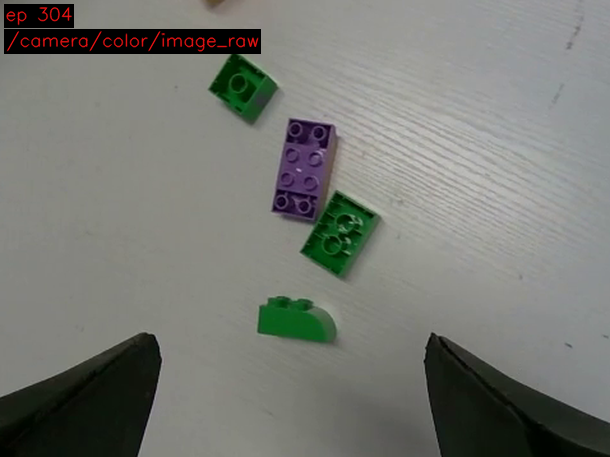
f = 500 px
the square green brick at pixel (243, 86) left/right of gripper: Left
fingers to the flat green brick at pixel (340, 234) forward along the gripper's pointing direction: 0.15 metres
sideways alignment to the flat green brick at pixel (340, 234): Right by 0.02 metres
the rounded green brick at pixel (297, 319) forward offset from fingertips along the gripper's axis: 0.11 metres
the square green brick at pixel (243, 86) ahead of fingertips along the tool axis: 0.25 metres
